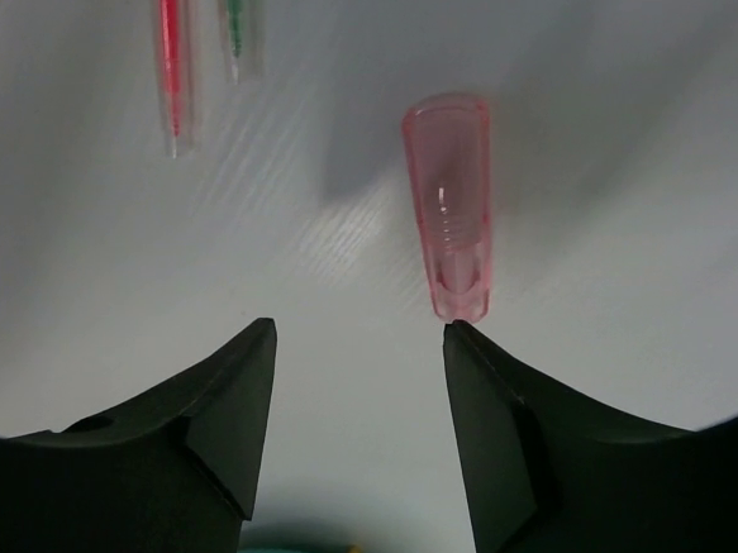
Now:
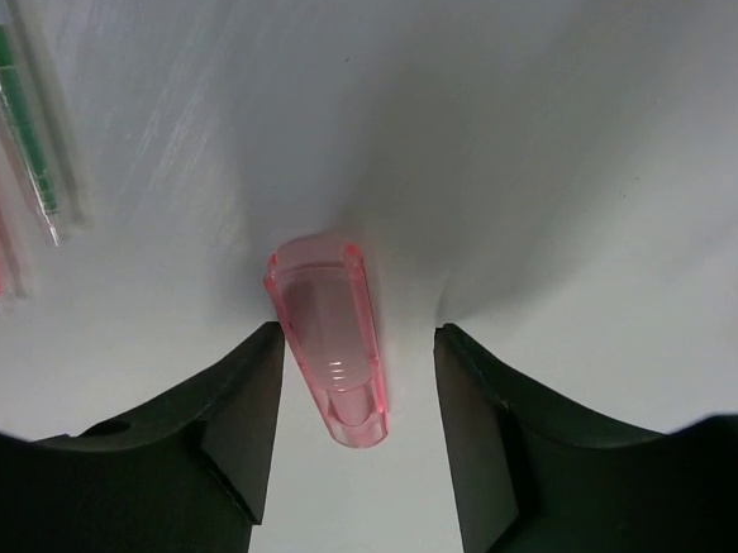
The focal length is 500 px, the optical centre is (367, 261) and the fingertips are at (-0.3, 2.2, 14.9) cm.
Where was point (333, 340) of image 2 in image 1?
[452, 196]
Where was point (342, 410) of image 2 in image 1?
[448, 274]
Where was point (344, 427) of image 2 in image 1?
[448, 294]
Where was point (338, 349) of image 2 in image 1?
[455, 206]
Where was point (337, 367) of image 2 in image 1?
[450, 227]
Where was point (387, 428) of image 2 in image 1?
[488, 306]
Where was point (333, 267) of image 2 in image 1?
[464, 111]
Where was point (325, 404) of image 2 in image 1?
[434, 264]
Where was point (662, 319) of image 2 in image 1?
out of view
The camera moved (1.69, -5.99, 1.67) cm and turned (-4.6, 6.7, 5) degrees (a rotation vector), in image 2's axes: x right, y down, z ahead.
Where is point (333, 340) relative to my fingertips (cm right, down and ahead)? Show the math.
Match in image 1: (452, 196)
Lens distortion: small
Without the rotation = (452, 196) rotated by (4.6, -6.7, -5) degrees = (386, 151)
Shift in y = 151 - 340 = -189 px
Pixels from centre = 151 - 261 = -110 px
Depth = (focal length * move down - pixels from centre * move ahead) / shift = (500 * (-5.99) - (-110) * 1.67) / (-189) = (-2995 - (-183.7)) / (-189) = -2811.3 / (-189) = 14.9 cm
Right of the camera = (x - centre x) * depth / focal length = (333 - 367) * 14.9 / 500 = -1.0 cm
Down from the camera = (y - centre y) * depth / focal length = (340 - 261) * 14.9 / 500 = 2.4 cm
From the fingertips = (right, down, depth) - fingertips = (-1.0, 2.4, 14.9) - (-0.3, 2.2, 14.9) = (-0.7, 0.2, 0.0) cm
If I closed now, would that point be between the fingertips? yes
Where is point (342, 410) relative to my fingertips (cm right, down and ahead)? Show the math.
Match in image 1: (448, 274)
Lens distortion: small
Without the rotation = (448, 274) rotated by (4.6, -6.7, -5) degrees = (388, 229)
Shift in y = 229 - 410 = -181 px
Pixels from centre = 229 - 261 = -32 px
Depth = (focal length * move down - pixels from centre * move ahead) / shift = (500 * (-5.99) - (-32) * 1.67) / (-181) = (-2995 - (-53.44)) / (-181) = -2941.56 / (-181) = 16.3 cm
Right of the camera = (x - centre x) * depth / focal length = (342 - 367) * 16.3 / 500 = -0.8 cm
Down from the camera = (y - centre y) * depth / focal length = (410 - 261) * 16.3 / 500 = 4.9 cm
From the fingertips = (right, down, depth) - fingertips = (-0.8, 4.9, 16.3) - (-0.3, 2.2, 14.9) = (-0.5, 2.7, 1.4) cm
If I closed now, would that point be between the fingertips? no
